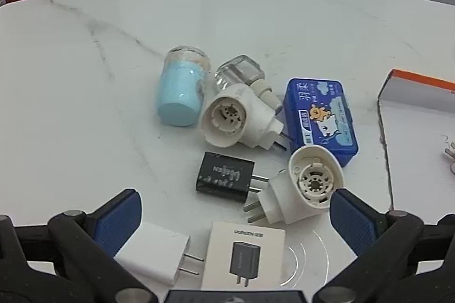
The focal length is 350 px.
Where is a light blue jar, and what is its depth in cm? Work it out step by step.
Pixel: (180, 90)
Endpoints: (173, 126), (191, 47)
Size in the image = sqrt((191 - 173)^2 + (126 - 47)^2) = 81 px
Real size ≈ 7.8 cm
Depth = focal length * real size / size in the image = 350 * 7.8 / 81 = 33.7 cm
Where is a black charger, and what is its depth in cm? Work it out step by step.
Pixel: (224, 178)
Endpoints: (228, 198), (237, 158)
Size in the image = sqrt((237 - 228)^2 + (198 - 158)^2) = 41 px
Real size ≈ 3.4 cm
Depth = focal length * real size / size in the image = 350 * 3.4 / 41 = 29.0 cm
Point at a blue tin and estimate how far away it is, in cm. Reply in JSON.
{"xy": [319, 120], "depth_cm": 31.4}
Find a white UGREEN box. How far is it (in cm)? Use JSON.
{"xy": [246, 255], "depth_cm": 24.1}
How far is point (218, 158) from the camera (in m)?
0.293
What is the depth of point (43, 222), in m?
0.258
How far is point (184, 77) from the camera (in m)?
0.315
